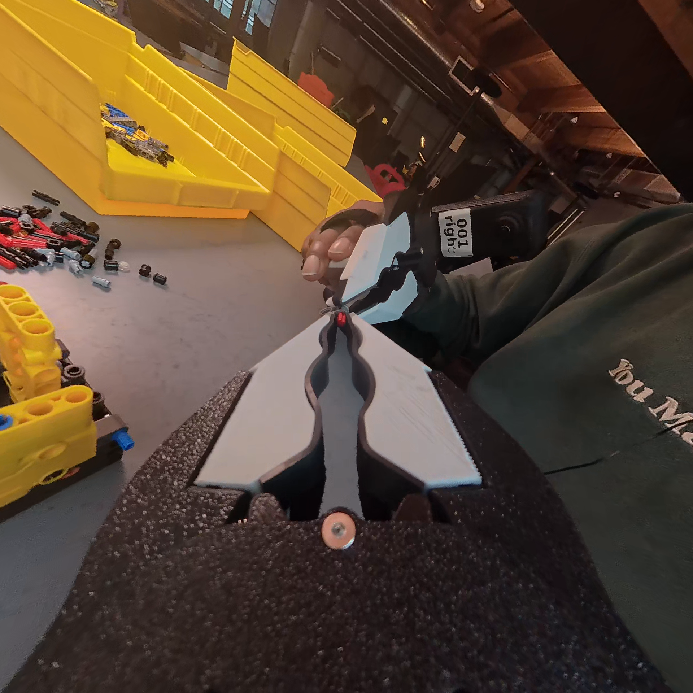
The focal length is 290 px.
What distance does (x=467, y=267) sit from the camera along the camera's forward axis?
0.836m

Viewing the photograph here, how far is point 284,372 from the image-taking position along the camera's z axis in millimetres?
96

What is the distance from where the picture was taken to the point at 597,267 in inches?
12.02

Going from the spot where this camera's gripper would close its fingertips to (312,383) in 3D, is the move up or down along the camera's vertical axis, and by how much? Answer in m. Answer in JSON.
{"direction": "down", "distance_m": 0.027}

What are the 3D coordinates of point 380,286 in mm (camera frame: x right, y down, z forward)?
(23, -41, 196)

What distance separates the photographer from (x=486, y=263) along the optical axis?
0.818m

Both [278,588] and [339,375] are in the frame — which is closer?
[278,588]

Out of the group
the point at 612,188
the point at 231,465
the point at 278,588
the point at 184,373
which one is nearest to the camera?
the point at 278,588

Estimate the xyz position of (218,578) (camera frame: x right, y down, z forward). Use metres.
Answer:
(-0.020, 0.037, 0.046)

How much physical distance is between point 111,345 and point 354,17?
20.066ft

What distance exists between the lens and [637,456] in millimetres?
190

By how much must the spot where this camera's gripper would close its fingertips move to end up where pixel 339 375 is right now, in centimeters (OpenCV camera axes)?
(-0.6, 4.3, 13.0)

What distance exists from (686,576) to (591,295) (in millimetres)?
227

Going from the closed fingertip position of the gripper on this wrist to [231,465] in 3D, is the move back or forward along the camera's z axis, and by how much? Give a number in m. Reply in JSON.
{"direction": "back", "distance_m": 0.086}

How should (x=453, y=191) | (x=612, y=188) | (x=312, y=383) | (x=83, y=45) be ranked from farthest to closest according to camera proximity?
(x=612, y=188) > (x=453, y=191) > (x=83, y=45) > (x=312, y=383)

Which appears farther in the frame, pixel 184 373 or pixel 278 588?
pixel 184 373

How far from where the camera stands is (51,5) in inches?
12.91

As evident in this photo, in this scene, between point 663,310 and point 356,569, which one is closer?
point 356,569

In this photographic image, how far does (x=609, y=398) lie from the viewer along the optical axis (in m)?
0.221

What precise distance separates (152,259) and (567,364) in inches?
15.00

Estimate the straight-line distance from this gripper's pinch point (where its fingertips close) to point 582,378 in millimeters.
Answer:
221

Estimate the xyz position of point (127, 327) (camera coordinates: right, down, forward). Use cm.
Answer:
(-14.9, -1.3, 19.8)

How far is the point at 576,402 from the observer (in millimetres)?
234

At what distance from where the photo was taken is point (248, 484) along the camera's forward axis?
63 mm

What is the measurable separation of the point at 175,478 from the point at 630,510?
0.818 feet

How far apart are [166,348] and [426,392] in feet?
0.621

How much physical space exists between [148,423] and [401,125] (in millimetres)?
5984
